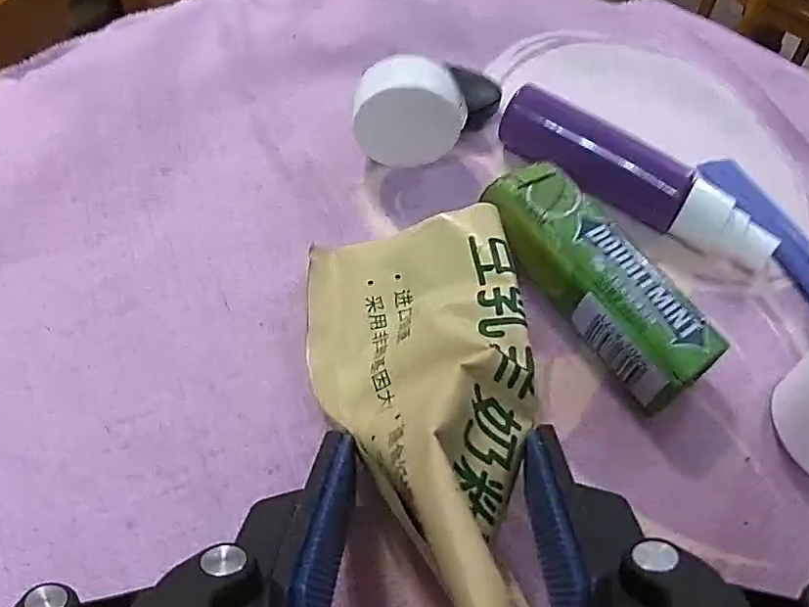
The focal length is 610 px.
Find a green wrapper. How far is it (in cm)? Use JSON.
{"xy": [647, 331], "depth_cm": 15.1}
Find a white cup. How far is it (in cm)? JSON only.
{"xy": [407, 115], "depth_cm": 18.9}
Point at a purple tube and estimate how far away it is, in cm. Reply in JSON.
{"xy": [608, 163], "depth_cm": 19.7}
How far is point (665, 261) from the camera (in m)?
0.20
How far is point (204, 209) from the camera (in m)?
0.18
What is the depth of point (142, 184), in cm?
17.7
